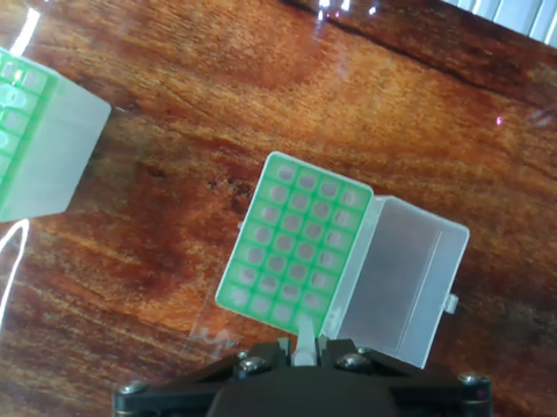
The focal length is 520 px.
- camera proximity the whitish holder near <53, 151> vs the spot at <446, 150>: whitish holder near <53, 151>
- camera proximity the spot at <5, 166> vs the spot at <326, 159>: spot at <5, 166>
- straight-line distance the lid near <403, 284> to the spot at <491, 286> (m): 0.099
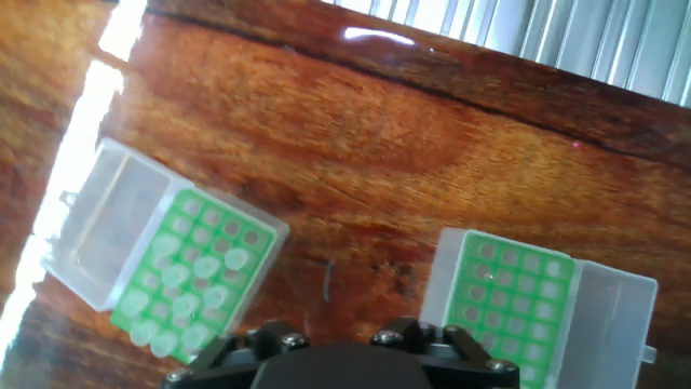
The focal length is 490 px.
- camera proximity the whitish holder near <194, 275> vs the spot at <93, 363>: whitish holder near <194, 275>
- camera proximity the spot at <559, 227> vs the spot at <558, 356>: spot at <558, 356>
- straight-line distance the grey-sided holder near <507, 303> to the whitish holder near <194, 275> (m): 0.241
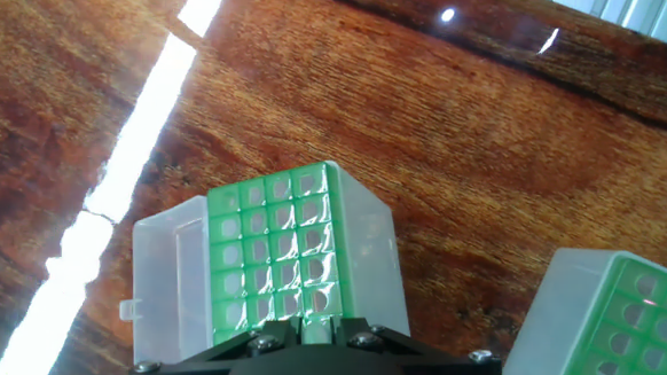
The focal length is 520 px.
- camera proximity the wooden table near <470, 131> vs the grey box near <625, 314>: grey box
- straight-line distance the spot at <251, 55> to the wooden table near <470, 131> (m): 0.199
